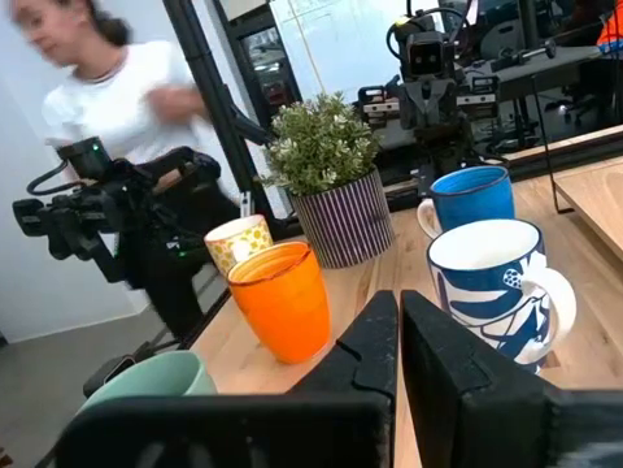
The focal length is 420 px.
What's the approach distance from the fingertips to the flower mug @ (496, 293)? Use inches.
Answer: 6.0 in
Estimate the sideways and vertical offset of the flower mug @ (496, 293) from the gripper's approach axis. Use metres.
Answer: 0.079 m to the right, 0.078 m down
